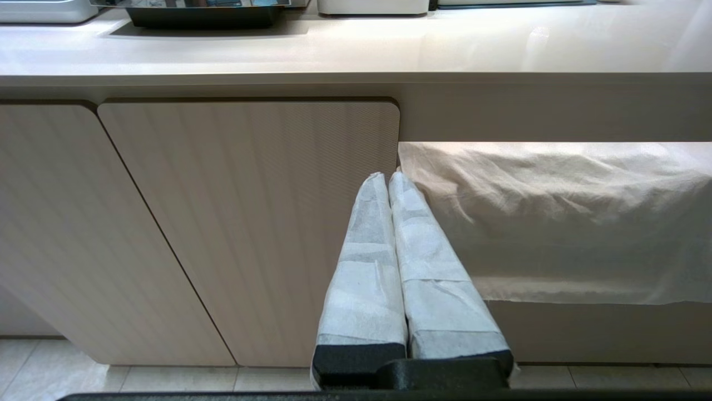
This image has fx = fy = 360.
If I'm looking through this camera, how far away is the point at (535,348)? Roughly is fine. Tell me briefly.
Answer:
998 mm, roughly.
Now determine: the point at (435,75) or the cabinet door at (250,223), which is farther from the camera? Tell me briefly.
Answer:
The cabinet door at (250,223), it's more distant.
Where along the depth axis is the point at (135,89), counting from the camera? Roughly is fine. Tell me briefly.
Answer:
It's 473 mm away.
